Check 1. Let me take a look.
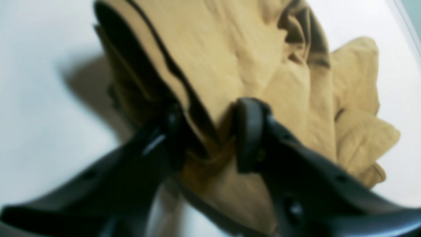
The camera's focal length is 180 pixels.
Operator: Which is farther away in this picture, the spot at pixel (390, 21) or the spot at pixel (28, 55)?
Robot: The spot at pixel (390, 21)
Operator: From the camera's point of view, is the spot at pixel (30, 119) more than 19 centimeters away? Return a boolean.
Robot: False
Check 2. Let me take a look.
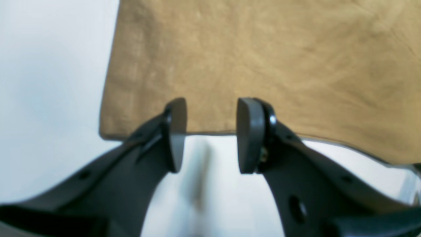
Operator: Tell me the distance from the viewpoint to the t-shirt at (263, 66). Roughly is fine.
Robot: 18 centimeters
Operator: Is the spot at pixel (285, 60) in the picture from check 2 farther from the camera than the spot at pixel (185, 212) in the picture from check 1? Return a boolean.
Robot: True
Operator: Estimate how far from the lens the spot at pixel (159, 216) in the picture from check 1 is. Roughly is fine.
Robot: 12 centimeters
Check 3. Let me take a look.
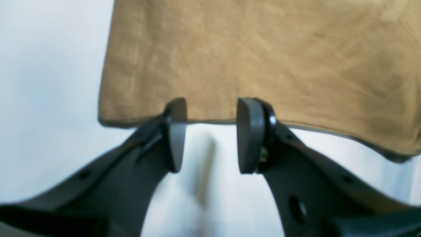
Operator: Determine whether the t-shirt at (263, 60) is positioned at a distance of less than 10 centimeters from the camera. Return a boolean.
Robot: False
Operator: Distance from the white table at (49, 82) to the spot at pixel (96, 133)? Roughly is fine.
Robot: 4 centimeters
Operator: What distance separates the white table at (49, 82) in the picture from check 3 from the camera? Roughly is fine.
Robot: 12 centimeters
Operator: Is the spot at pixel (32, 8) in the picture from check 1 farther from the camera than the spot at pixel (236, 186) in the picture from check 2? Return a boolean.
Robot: False
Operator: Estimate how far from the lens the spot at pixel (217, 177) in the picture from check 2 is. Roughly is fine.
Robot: 16 centimeters
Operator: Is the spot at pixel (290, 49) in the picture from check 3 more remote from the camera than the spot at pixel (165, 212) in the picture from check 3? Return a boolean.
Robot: True
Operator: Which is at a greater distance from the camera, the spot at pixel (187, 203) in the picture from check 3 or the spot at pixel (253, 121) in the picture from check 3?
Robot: The spot at pixel (187, 203) in the picture from check 3
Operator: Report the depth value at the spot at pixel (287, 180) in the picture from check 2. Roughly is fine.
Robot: 8 centimeters
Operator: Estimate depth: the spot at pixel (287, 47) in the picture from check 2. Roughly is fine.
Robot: 19 centimeters
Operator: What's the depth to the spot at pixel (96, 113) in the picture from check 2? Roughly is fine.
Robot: 13 centimeters
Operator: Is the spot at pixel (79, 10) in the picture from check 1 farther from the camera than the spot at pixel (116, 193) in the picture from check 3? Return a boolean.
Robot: True
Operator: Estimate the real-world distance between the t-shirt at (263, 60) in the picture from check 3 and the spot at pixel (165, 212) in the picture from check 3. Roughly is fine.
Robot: 16 centimeters
